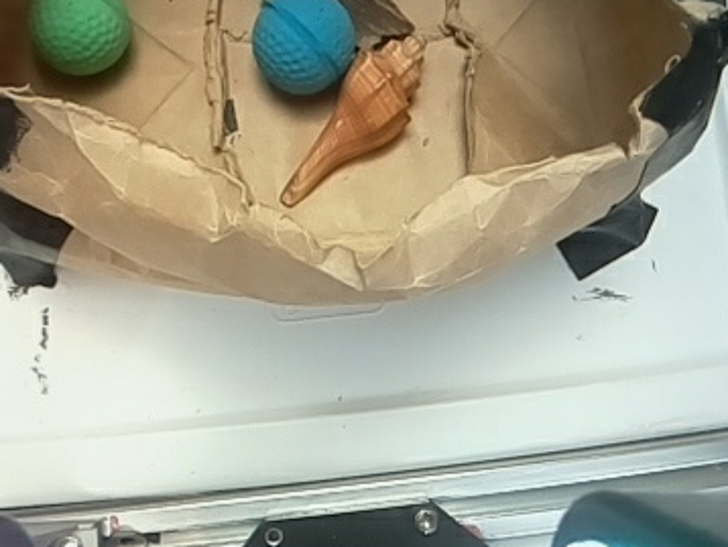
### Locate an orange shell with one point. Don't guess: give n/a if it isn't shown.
(360,120)

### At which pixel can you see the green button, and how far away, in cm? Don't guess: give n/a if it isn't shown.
n/a

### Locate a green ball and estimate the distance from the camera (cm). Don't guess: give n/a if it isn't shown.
(80,21), 24.8 centimeters

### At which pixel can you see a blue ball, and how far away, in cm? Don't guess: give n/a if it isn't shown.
(306,43), 25.7 centimeters

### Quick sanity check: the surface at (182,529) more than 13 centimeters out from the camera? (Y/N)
Y.

